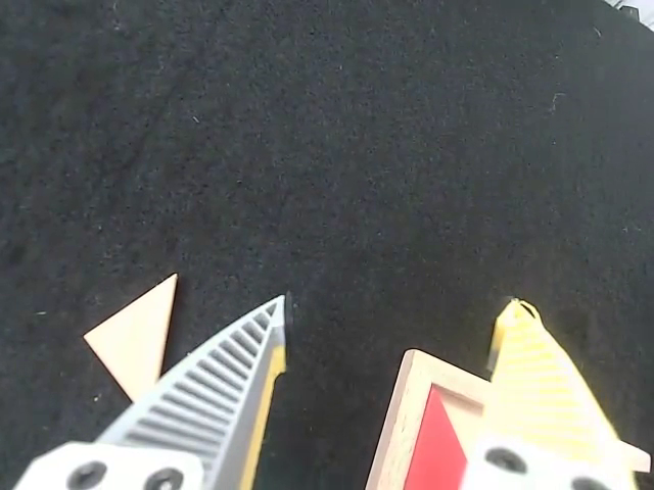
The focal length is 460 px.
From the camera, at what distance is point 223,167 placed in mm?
187

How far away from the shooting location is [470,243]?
0.214 metres

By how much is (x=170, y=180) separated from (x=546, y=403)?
0.145m

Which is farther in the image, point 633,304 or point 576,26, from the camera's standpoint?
point 576,26

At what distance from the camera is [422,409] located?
17.7 cm

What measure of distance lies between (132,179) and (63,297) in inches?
1.91

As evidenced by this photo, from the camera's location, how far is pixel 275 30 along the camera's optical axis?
0.216 m

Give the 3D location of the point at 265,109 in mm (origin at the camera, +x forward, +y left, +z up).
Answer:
(202, 22, 56)

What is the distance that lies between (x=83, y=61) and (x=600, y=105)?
0.892ft

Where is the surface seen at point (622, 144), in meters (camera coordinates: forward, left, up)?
(0.267, -0.176, 0.054)

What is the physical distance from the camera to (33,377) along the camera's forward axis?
146mm

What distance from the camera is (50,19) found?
184 mm

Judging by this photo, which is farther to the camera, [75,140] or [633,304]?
[633,304]

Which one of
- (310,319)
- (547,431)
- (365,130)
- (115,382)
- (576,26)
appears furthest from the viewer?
(576,26)

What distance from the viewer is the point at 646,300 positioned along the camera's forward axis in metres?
0.236

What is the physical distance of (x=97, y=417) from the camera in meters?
0.149

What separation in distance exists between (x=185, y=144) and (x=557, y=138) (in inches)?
7.67
